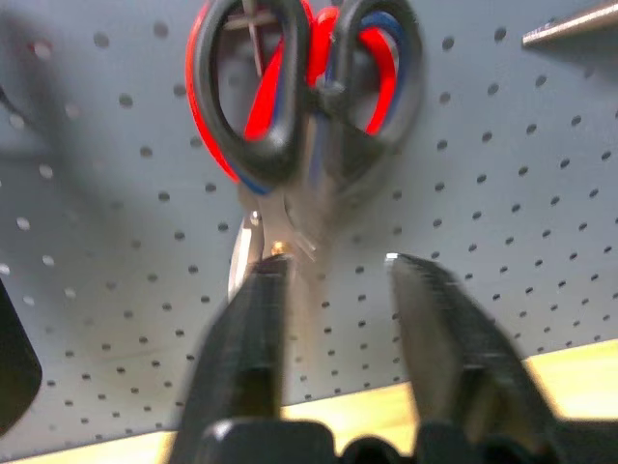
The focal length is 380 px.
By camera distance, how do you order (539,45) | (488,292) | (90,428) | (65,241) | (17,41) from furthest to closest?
(90,428) → (488,292) → (65,241) → (539,45) → (17,41)

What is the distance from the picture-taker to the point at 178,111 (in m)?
0.169

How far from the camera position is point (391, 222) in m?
0.216

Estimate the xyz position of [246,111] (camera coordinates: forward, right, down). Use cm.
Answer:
(17.0, -2.7, -5.5)

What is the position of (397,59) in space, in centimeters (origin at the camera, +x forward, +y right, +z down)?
(16.7, 3.9, -7.8)

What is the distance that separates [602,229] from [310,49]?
0.217 metres

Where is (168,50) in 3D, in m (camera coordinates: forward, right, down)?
(0.155, -0.057, -0.076)

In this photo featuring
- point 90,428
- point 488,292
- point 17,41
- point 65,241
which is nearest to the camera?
point 17,41

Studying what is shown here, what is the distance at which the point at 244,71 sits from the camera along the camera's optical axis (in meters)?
0.161

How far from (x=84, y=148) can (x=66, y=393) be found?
0.202m

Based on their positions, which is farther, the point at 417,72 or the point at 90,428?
the point at 90,428

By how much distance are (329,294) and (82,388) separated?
7.70 inches

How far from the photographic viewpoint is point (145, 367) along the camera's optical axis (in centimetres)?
26.8

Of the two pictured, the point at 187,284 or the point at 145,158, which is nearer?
the point at 145,158

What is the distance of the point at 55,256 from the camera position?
20.7cm

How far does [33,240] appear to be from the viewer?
0.200 m

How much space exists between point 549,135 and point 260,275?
18.4 cm

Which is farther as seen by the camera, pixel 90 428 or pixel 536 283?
pixel 90 428

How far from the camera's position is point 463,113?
185 millimetres

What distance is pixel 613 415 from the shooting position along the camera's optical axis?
264 millimetres

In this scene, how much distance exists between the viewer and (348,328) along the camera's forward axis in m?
0.264

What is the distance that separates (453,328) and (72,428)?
0.343 metres
